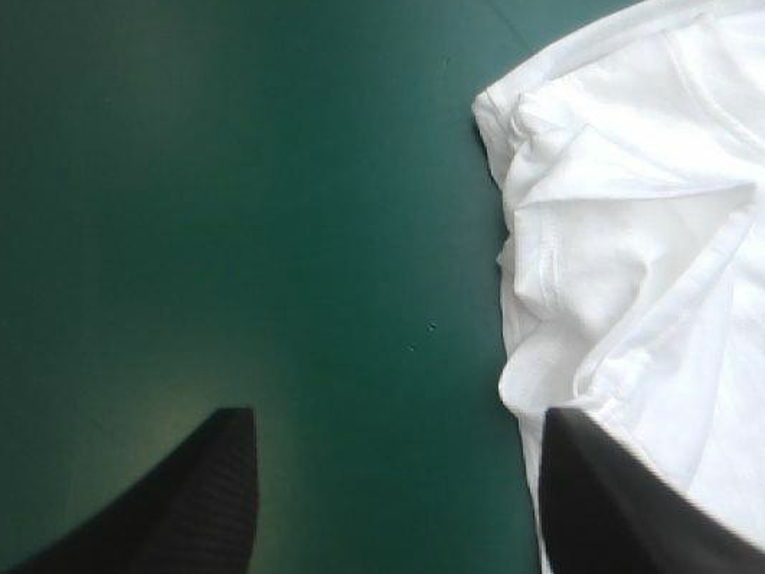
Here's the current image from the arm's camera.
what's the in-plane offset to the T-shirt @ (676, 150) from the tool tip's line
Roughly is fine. 13 centimeters to the right and 1 centimeter up
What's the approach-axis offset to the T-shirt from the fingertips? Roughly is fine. ~22 centimeters
